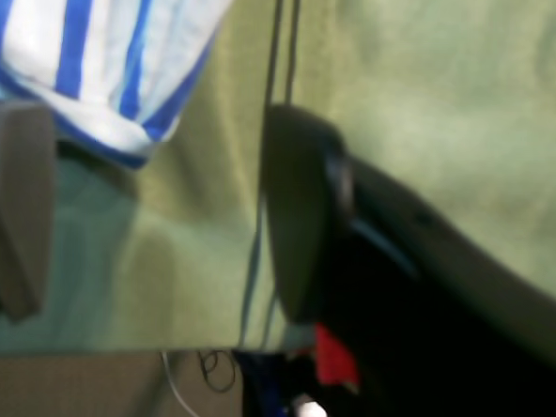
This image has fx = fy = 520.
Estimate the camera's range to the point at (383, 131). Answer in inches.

Approximately 6.9 inches

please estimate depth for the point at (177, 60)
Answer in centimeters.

Approximately 10.8 centimeters

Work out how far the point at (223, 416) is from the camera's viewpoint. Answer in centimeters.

Approximately 98.1 centimeters

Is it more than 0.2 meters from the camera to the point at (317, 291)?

No

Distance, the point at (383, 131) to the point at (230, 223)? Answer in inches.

Approximately 2.3 inches

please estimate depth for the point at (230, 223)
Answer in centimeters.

Approximately 16.2 centimeters

